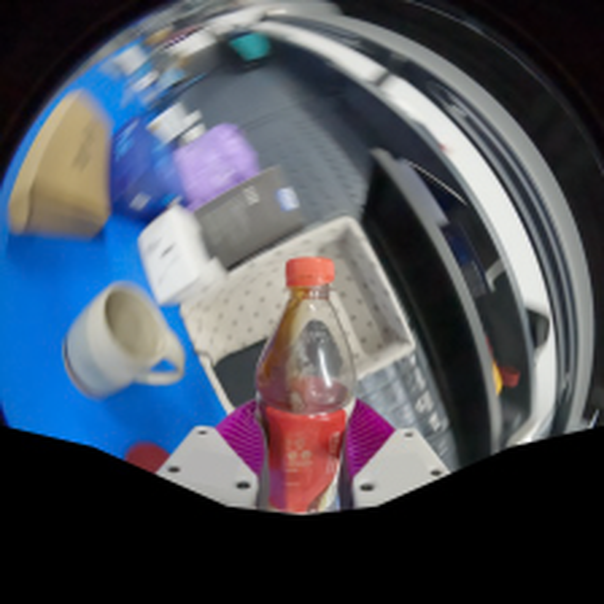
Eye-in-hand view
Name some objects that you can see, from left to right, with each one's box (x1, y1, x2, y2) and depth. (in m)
1. red round object: [124, 442, 170, 472]; 0.166 m
2. white box: [138, 205, 227, 305]; 0.332 m
3. purple package: [175, 124, 259, 210]; 0.412 m
4. dark gray box: [194, 167, 305, 270]; 0.422 m
5. red round object: [286, 256, 334, 289]; 0.107 m
6. black monitor: [361, 151, 502, 466]; 0.417 m

